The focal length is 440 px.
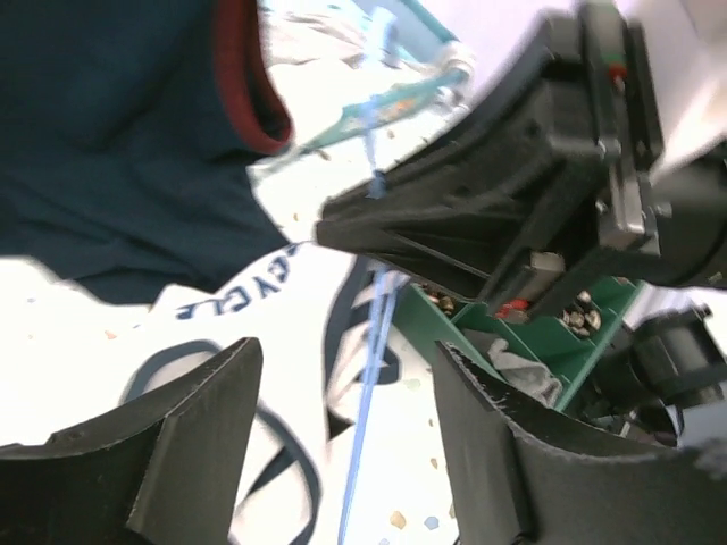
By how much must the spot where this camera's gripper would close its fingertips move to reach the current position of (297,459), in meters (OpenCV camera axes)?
(-0.047, 0.112, 0.179)

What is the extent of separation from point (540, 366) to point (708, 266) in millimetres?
279

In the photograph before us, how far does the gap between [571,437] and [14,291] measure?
1.432 ft

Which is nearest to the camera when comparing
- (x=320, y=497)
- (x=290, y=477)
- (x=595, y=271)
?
(x=595, y=271)

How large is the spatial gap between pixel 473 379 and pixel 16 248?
0.410 metres

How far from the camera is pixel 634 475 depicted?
44mm

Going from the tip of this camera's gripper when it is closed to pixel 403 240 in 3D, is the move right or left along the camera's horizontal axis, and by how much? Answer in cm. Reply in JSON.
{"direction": "right", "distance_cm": 2.1}

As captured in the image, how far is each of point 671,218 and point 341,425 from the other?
0.304 m

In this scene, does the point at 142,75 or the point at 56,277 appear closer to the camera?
the point at 142,75

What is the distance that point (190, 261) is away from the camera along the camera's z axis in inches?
14.72

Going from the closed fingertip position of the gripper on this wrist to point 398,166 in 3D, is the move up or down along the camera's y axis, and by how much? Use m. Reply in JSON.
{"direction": "up", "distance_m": 0.067}

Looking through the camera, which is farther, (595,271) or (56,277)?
(56,277)

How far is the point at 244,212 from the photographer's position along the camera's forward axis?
39.6 cm

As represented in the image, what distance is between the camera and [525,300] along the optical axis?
17.2 centimetres

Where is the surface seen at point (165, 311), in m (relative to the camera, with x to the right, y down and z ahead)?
(-0.172, 0.030, 0.369)

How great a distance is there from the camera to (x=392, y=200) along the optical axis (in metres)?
0.167

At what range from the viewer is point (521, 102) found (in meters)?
0.128

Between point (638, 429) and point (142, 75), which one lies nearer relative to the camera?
point (142, 75)

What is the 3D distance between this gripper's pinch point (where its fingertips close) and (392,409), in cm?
29.1

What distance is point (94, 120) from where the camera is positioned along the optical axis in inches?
12.70

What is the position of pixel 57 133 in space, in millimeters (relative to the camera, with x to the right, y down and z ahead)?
(-236, -107, 329)

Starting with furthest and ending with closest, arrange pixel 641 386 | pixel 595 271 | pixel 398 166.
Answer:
pixel 641 386, pixel 398 166, pixel 595 271

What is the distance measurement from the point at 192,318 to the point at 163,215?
0.096m

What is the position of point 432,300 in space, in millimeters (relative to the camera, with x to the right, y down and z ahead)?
(57, 22, 411)

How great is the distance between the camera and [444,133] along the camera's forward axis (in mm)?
160

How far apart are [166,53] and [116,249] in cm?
16.1

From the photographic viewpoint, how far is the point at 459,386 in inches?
4.33
